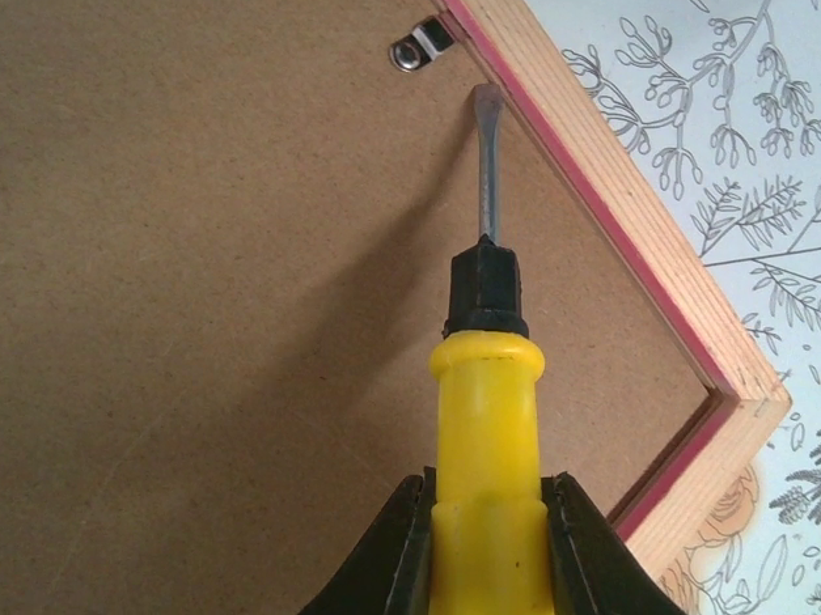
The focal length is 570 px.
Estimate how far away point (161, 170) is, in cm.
11.1
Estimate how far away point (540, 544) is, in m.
0.067
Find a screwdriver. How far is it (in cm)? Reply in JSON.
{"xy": [489, 580], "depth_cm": 7.0}
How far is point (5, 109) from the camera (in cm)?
10.2
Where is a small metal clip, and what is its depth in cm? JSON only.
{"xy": [427, 41], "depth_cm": 13.0}
